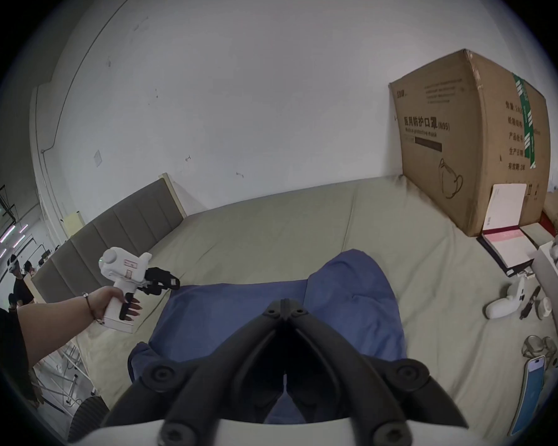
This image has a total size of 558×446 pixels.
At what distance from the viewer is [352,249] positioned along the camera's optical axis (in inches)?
15.72

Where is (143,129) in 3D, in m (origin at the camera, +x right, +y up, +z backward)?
(-1.050, 0.734, -0.987)

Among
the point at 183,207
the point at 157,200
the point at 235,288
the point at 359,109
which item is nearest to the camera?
the point at 235,288

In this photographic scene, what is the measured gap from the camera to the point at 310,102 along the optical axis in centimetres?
75.4

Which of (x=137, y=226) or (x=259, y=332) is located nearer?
(x=259, y=332)

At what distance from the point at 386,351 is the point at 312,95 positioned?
99.5 centimetres

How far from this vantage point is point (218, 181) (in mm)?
1094

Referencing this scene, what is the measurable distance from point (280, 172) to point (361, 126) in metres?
0.509

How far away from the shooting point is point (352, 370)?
0.044 m

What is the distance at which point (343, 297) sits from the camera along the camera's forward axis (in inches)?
11.96

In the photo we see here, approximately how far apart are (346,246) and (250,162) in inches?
30.07

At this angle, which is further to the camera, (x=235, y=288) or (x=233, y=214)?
(x=233, y=214)

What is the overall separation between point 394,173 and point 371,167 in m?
0.140

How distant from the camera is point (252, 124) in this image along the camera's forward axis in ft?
2.857

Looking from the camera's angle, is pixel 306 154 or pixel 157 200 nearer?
pixel 306 154

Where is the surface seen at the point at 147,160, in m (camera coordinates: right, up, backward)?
(-1.063, 0.515, -1.122)

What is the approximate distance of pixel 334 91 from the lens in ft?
2.286

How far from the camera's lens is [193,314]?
14.88 inches

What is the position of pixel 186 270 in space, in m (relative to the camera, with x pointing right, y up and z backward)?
(-0.337, -0.171, -0.571)

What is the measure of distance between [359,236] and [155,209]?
1208 millimetres

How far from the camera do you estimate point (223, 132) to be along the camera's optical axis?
92.5 centimetres

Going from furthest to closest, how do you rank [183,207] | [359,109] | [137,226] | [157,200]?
1. [183,207]
2. [157,200]
3. [137,226]
4. [359,109]

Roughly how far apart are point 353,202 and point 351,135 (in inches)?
15.75
